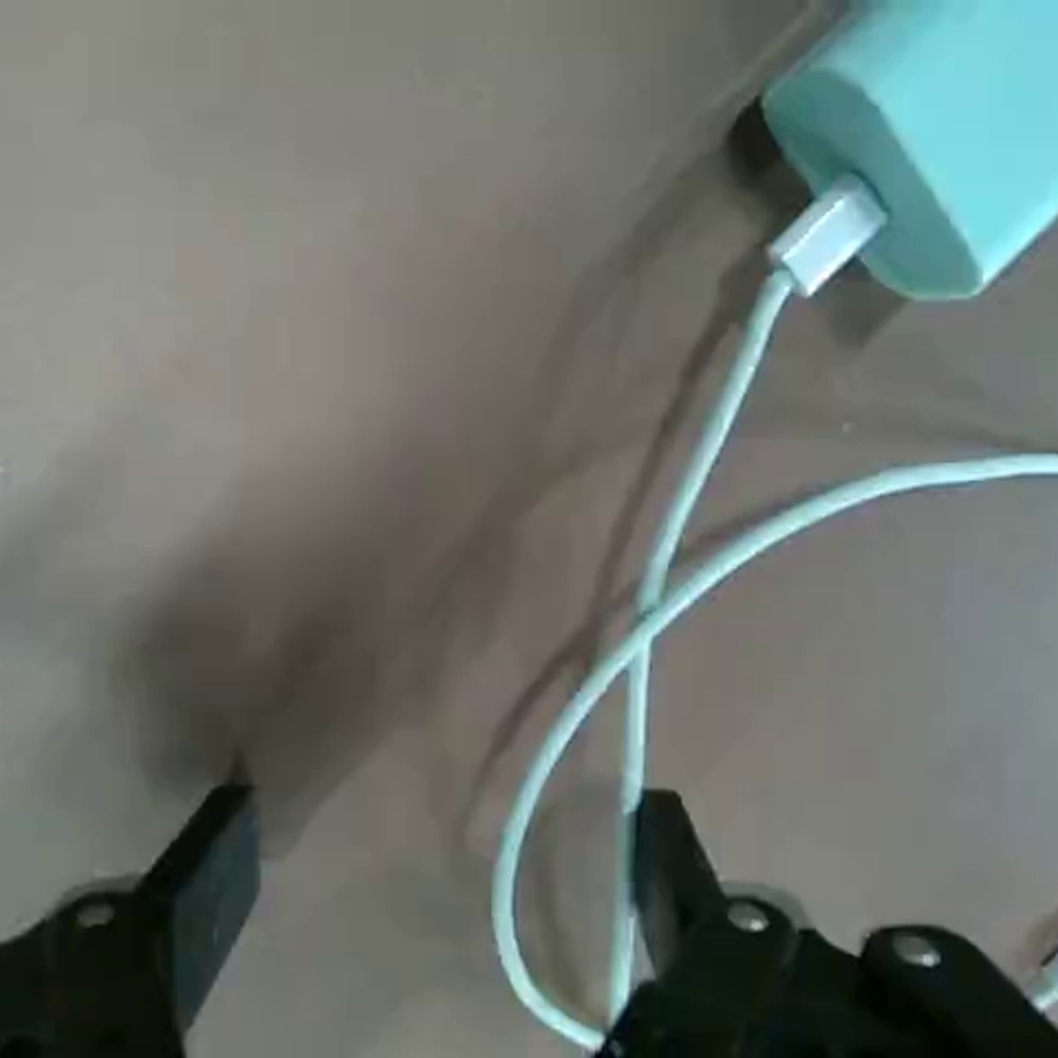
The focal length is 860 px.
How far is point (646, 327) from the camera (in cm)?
14.2
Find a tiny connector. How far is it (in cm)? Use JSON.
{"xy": [823, 241], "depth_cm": 12.9}
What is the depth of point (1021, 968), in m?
0.206
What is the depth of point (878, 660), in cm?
17.1
